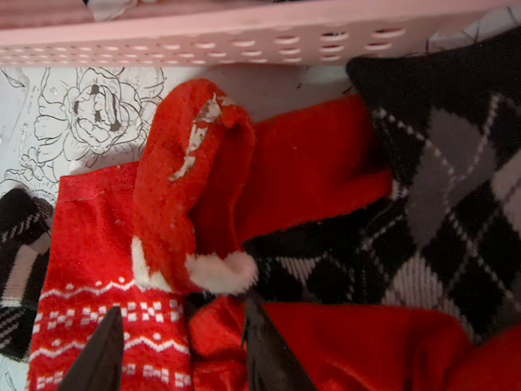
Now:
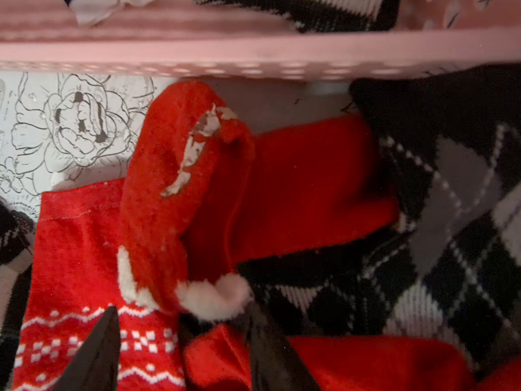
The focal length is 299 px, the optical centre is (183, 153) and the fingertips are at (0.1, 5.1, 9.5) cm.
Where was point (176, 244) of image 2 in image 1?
[184, 220]
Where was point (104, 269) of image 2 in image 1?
[115, 244]
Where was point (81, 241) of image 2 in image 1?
[95, 220]
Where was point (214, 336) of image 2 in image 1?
[217, 306]
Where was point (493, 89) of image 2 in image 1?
[488, 61]
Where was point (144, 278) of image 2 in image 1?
[155, 262]
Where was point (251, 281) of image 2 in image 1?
[255, 256]
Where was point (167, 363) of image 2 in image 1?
[172, 332]
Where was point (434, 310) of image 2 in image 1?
[434, 282]
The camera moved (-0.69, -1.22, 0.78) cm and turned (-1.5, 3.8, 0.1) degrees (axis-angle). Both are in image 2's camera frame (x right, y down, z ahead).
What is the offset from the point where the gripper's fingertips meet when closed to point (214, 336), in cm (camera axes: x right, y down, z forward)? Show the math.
In image 1: (217, 306)
Lens distortion: small
With the camera's turn undone = (217, 306) rotated by (1.5, -3.8, -0.1) degrees = (197, 295)
Parallax in y = 295 - 336 = -41 px
Pixels from centre = 295 - 153 = 142 px
Depth = (focal length * move down - pixels from centre * move ahead) / parallax = (299 * (-1.22) - 142 * 0.78) / (-41) = (-364.78 - 110.76) / (-41) = -475.54 / (-41) = 11.6 cm
Right of the camera: about 1.2 cm
Down from the camera: about 6.6 cm
Offset = (right, down, depth) - fingertips = (1.2, 6.6, 11.6) - (0.1, 5.1, 9.5) = (1.1, 1.5, 2.1) cm
If I closed now, would that point be between the fingertips? no
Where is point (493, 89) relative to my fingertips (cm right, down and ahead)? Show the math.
In image 1: (488, 61)
Lens distortion: small
With the camera's turn undone = (488, 61) rotated by (1.5, -3.8, -0.1) degrees = (452, 58)
Parallax in x = 452 - 493 = -41 px
Pixels from centre = 452 - 183 = 269 px
Depth = (focal length * move right - pixels from centre * move ahead) / parallax = (299 * (-0.69) - 269 * 0.78) / (-41) = (-206.31 - 209.82) / (-41) = -416.13 / (-41) = 10.1 cm
Right of the camera: about 10.5 cm
Down from the camera: about -2.0 cm
Offset = (right, down, depth) - fingertips = (10.5, -2.0, 10.1) - (0.1, 5.1, 9.5) = (10.4, -7.1, 0.6) cm
If I closed now, would that point be between the fingertips? no
